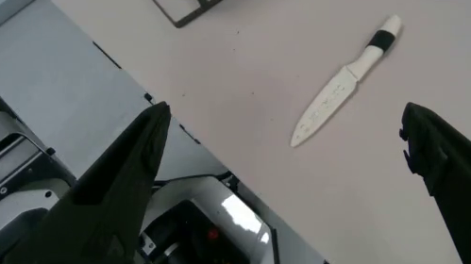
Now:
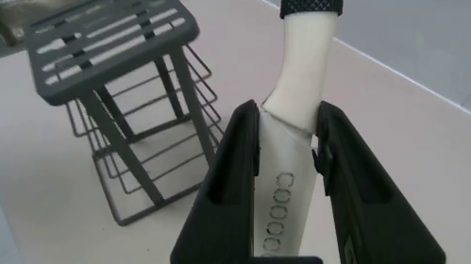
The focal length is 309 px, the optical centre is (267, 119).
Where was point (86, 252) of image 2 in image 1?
[155, 50]
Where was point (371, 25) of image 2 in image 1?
out of view
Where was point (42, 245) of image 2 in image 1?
[123, 53]
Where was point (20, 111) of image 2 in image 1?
out of view
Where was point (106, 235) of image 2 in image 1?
[166, 37]
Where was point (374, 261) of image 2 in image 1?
on the gripper
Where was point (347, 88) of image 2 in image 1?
out of view
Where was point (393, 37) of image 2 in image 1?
out of view
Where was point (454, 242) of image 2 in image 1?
out of view
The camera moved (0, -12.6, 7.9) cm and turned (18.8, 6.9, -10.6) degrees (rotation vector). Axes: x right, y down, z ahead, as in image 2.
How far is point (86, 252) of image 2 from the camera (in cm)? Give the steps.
Same point in image 1: (155, 50)
Lens distortion: small
Without the rotation = (155, 50) rotated by (-18.8, -6.9, 10.6) degrees = (121, 128)
Disparity in y = 128 − 252 = -124 px
Pixels from centre = 128 − 119 = 9 px
Depth = (focal length × move down − pixels from centre × move ahead) / disparity = (309 × (-12.6) − 9 × 7.9) / (-124) = (-3893.4 − 71.1) / (-124) = -3964.5 / (-124) = 32.0 cm
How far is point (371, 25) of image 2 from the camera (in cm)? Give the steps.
Same point in image 1: out of view, so can't triangulate
Depth by eye ≈ 56.6 cm
